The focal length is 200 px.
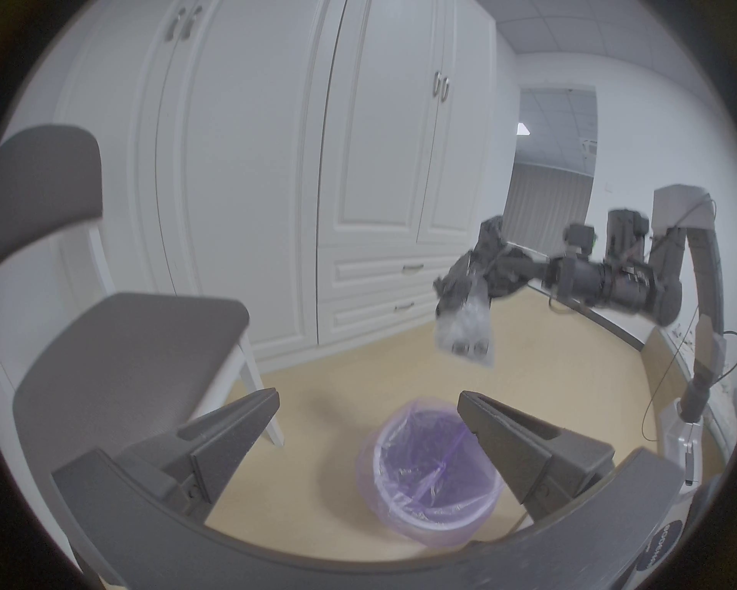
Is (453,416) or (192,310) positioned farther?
(453,416)

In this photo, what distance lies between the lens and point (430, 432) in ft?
1.15

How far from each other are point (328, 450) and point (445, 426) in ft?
1.08

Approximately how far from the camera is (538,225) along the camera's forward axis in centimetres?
466.5

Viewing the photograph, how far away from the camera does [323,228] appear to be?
1.771 feet

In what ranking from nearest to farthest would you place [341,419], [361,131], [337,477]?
[337,477] < [361,131] < [341,419]

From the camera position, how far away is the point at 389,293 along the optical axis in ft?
2.62

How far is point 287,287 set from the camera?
56.2 cm

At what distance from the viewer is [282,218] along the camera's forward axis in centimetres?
46.8

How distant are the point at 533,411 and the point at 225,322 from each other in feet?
3.22

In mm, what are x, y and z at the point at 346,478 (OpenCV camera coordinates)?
(-54, 462, 393)

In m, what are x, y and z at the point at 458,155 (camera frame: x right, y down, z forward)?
(0.365, -0.570, 0.664)

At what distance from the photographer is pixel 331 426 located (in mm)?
526

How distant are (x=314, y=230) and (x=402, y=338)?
0.65m

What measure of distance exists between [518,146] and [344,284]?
6.44 meters

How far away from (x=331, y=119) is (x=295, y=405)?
2.731 ft

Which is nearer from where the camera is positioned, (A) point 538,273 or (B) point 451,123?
(A) point 538,273

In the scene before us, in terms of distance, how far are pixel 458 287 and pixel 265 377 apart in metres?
0.70

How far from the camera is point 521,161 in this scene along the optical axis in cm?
450.8

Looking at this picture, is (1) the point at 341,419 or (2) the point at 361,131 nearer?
(2) the point at 361,131

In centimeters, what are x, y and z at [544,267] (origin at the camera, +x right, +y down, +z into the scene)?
(23.6, -3.7, 21.1)

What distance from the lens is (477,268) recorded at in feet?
0.89

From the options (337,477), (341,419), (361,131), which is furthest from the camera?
(341,419)
